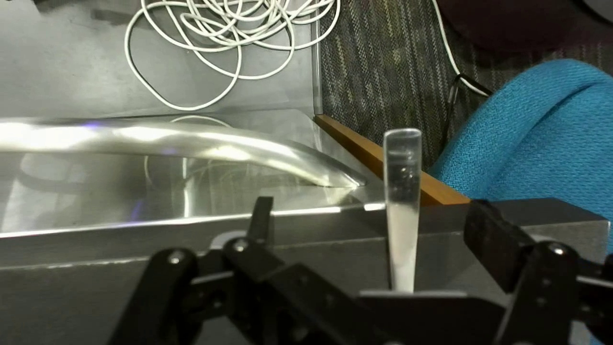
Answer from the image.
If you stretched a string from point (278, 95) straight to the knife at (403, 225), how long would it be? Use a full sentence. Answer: Point (278, 95) and the knife at (403, 225) are 0.882 meters apart.
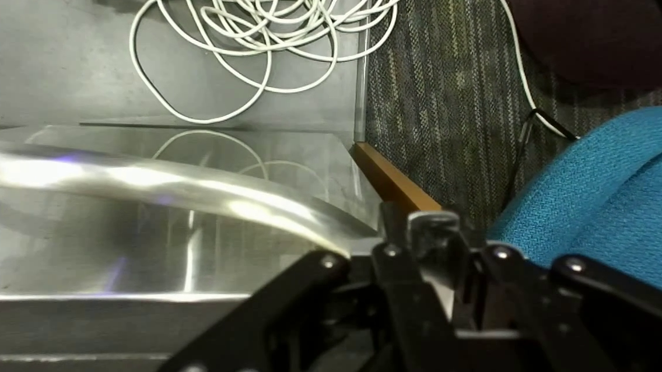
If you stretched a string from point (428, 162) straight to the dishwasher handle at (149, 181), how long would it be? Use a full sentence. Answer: Point (428, 162) and the dishwasher handle at (149, 181) are 0.888 meters apart.
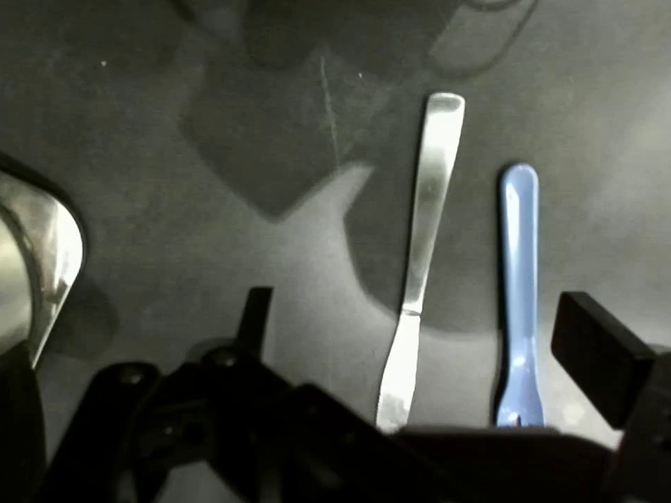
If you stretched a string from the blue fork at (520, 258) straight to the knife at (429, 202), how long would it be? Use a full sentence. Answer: The blue fork at (520, 258) and the knife at (429, 202) are 0.056 meters apart.
